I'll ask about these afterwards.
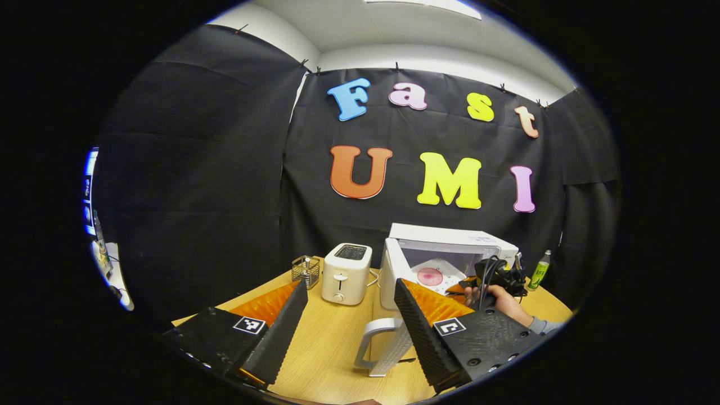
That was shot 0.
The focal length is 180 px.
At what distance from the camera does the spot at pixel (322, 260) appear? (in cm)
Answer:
72.5
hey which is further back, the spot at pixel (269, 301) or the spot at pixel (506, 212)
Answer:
spot at pixel (506, 212)
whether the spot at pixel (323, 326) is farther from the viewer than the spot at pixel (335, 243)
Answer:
nope
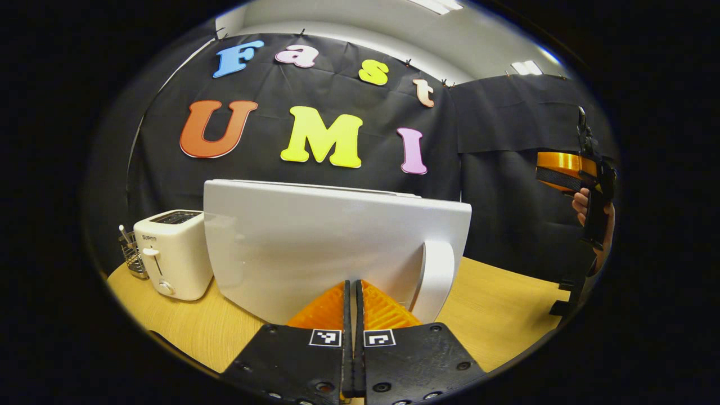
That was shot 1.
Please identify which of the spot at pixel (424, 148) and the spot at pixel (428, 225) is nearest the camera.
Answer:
spot at pixel (428, 225)
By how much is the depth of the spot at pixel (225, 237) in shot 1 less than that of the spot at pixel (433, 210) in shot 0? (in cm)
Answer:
63.0
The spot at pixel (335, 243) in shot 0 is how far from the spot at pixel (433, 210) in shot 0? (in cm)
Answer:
50.4
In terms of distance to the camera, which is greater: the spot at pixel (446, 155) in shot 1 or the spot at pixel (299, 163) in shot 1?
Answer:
spot at pixel (446, 155) in shot 1
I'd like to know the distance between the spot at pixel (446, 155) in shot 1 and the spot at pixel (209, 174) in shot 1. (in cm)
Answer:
117.3
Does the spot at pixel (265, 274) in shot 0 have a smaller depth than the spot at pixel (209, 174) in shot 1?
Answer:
nope
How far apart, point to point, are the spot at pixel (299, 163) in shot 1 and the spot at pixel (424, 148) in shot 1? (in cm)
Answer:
64.1
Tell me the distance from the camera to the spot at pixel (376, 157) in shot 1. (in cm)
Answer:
78.7
